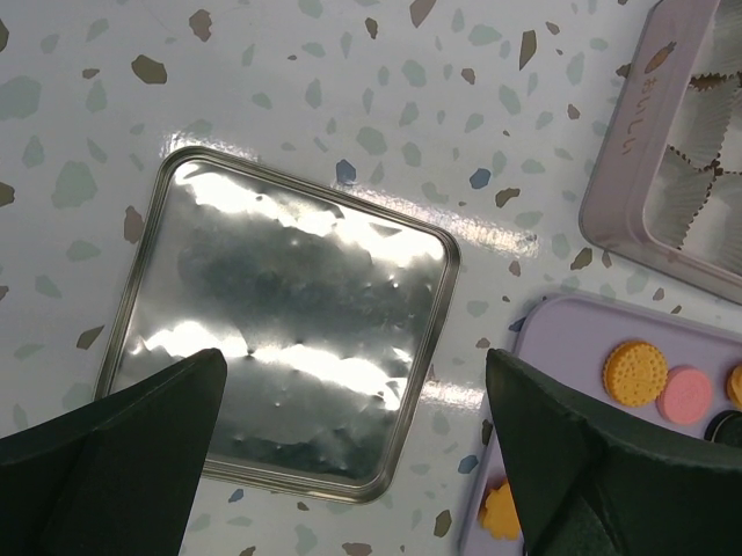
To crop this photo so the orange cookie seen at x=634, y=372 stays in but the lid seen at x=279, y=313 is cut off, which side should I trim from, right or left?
left
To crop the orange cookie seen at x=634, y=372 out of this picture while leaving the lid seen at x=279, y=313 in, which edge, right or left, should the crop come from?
right
